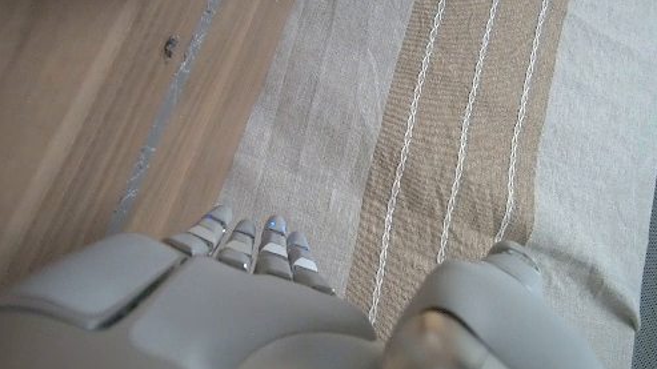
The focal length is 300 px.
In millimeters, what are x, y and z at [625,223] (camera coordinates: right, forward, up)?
(601, 606, -74)

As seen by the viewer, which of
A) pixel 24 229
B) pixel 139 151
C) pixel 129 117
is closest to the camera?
pixel 24 229

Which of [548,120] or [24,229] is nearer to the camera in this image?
[24,229]

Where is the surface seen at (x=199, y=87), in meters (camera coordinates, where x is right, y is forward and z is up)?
(-0.125, 0.290, 0.086)

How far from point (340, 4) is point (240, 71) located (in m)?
0.303

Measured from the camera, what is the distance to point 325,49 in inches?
22.47

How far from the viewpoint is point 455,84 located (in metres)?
0.596

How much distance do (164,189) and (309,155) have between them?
0.282m

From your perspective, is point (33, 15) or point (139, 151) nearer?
point (33, 15)

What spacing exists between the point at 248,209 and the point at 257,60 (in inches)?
8.53

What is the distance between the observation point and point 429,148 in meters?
0.561

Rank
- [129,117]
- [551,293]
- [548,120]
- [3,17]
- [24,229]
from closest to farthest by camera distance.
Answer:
1. [3,17]
2. [24,229]
3. [129,117]
4. [551,293]
5. [548,120]

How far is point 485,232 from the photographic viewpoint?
1.811 ft

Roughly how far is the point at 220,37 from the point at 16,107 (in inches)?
8.24

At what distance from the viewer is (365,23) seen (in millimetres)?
593

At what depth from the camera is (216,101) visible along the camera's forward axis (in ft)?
1.133

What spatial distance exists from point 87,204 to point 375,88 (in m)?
0.487

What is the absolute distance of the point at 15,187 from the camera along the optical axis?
13.1cm

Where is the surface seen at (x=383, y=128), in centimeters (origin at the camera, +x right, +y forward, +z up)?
(10.0, 55.6, 9.4)

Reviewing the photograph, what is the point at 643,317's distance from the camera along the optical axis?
57.6cm

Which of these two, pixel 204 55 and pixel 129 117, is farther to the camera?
pixel 204 55

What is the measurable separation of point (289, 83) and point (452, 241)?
15.68 inches

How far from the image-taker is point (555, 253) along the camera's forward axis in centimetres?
56.1
